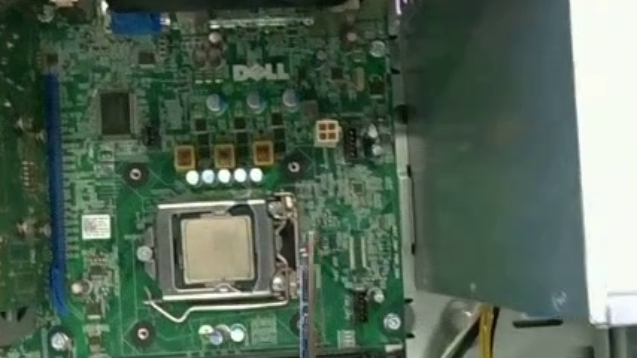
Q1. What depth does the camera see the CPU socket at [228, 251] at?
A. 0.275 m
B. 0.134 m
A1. A. 0.275 m

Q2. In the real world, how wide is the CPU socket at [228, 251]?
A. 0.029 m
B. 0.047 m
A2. B. 0.047 m

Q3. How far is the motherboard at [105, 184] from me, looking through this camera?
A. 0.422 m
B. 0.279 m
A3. B. 0.279 m

